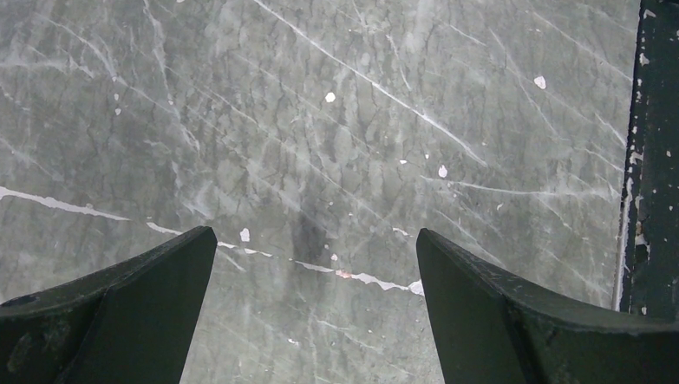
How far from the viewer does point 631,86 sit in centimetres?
29.1

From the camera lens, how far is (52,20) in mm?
255

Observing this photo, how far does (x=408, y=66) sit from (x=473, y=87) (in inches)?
2.00

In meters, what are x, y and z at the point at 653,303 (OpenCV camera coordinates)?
(0.217, 0.077, 0.262)

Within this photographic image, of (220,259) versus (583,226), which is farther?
(583,226)

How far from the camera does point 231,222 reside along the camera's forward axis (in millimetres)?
244

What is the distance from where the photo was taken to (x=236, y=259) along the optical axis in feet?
0.787

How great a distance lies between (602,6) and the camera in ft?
0.990

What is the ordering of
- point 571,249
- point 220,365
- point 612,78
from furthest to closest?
point 612,78
point 571,249
point 220,365

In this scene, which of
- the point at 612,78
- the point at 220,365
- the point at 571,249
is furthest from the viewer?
the point at 612,78

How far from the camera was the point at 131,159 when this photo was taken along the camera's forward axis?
24.4 centimetres

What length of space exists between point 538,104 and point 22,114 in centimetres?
36.1

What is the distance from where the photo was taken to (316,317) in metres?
0.238

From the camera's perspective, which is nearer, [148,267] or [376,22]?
[148,267]

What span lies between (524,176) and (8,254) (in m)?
0.346

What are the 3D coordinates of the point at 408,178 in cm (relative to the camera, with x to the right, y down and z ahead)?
(4.7, -1.0, 26.1)

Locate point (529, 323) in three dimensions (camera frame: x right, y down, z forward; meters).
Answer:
(0.035, 0.024, 0.070)

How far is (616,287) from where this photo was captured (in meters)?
0.262

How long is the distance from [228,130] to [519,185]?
207mm

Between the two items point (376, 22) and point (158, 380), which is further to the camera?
point (376, 22)

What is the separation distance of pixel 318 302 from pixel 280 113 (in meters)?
0.130

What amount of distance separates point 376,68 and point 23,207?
25.3 centimetres

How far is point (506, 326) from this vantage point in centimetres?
7.8
